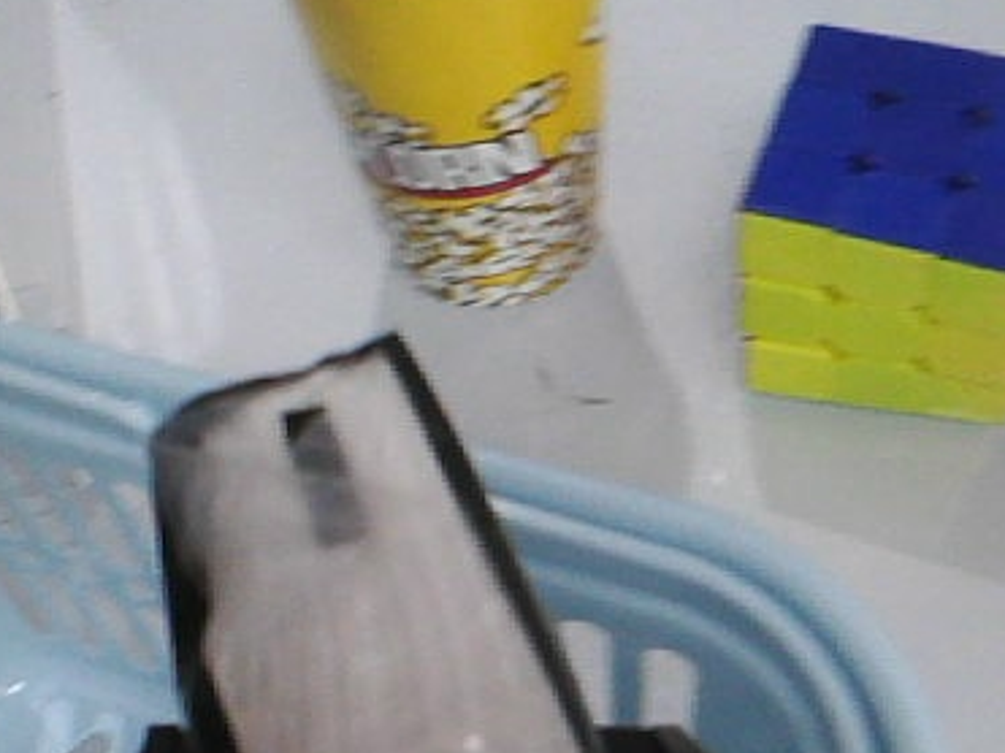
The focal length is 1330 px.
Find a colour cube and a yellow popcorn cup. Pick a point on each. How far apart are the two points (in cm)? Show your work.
Colour cube: pixel (906, 174), depth ≈ 41.4 cm
Yellow popcorn cup: pixel (461, 66), depth ≈ 40.4 cm
Gap in the image plane ≈ 14.1 cm
Depth gap = 41.4 − 40.4 = 1.0 cm
Straight-line distance = √(gap in the image plane² + depth gap²) = √(14.1² + 1.0²) = 14.1 cm
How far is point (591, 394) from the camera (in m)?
0.500
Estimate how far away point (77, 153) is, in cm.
61.3
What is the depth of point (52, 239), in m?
0.588
